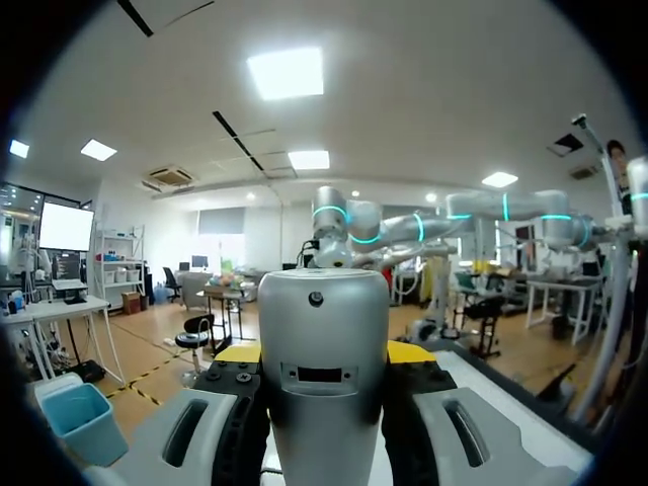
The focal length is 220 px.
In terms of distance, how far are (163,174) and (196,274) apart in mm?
2218

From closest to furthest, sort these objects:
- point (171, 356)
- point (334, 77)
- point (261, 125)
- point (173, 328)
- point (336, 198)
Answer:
1. point (336, 198)
2. point (334, 77)
3. point (171, 356)
4. point (261, 125)
5. point (173, 328)

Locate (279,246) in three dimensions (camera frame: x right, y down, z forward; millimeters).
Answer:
(-1109, -90, 4779)

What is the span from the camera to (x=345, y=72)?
1356mm

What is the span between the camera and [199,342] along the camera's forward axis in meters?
1.355

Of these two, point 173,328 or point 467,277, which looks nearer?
point 467,277

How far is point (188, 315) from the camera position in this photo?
3278 millimetres

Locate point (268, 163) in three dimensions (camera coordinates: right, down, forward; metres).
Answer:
(-0.985, -1.427, 3.217)

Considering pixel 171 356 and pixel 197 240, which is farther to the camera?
pixel 197 240

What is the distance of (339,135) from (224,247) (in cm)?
368.5

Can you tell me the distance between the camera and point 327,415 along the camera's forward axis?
67 mm

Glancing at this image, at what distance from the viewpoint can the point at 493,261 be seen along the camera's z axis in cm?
391.8

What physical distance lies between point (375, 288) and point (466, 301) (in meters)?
3.055

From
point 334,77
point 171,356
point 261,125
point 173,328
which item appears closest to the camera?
point 334,77

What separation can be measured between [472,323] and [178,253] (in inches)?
253.82

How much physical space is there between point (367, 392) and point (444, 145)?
322.3cm

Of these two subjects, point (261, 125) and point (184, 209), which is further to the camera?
point (184, 209)

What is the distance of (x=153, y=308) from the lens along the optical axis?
3.181m

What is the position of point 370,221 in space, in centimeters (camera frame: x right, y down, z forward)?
(11.9, -8.5, 61.1)

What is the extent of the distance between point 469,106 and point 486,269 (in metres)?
3.406

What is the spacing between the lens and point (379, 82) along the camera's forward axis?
1.460 meters

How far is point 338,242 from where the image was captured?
529 mm

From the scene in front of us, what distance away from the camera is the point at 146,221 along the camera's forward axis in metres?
3.549
